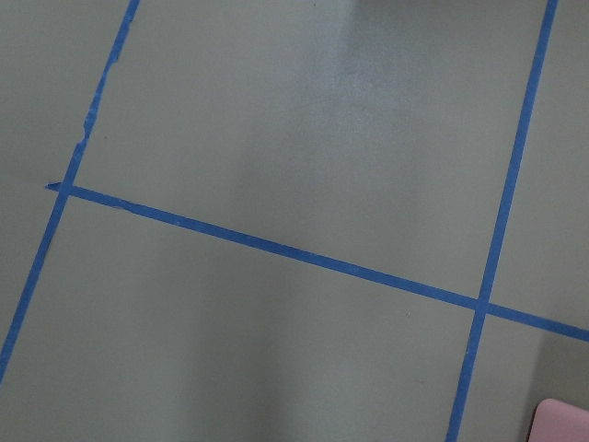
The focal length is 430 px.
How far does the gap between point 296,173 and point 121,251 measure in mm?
179

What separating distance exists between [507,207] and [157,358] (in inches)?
13.76

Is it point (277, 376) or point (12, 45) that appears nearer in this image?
point (277, 376)

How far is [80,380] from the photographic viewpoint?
37.9 centimetres

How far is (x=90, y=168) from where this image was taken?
40.4 cm

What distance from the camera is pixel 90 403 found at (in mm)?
376

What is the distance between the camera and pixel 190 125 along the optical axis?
409 mm

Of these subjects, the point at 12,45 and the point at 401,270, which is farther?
the point at 12,45

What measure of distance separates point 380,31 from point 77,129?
31.0cm

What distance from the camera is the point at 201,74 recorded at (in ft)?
1.364

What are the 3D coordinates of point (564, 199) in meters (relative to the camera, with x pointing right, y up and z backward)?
(0.252, 0.019, -0.399)

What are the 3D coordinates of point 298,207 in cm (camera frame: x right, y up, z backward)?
(0.3, 1.1, -39.9)

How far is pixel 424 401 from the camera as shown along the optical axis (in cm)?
37.6

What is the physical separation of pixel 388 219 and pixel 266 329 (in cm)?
15.1

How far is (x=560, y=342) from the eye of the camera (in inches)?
15.04

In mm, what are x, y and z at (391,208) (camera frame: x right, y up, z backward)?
(90, 10, -398)

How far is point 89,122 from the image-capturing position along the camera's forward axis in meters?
0.410

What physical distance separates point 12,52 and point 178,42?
16.4 centimetres

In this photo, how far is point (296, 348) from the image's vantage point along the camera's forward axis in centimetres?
38.2

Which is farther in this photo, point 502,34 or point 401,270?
point 502,34

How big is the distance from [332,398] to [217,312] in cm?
12.8
